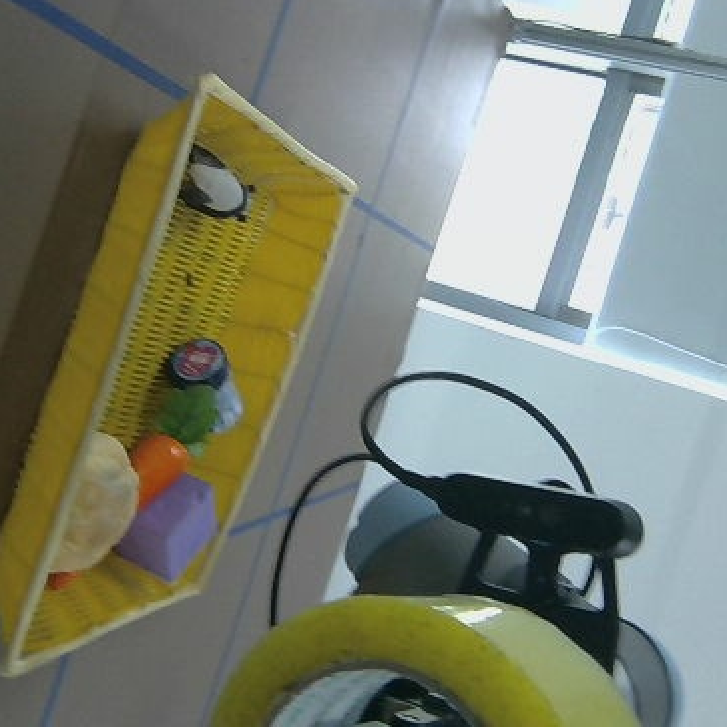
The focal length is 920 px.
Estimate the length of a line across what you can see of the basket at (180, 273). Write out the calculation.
Actual size ~ 42.4 cm
Edges: (75, 648), (263, 117)
Size in the image = sqrt((263 - 75)**2 + (648 - 117)**2) = 563 px
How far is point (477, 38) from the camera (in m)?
1.379
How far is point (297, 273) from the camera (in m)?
0.885
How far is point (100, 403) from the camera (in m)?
0.609
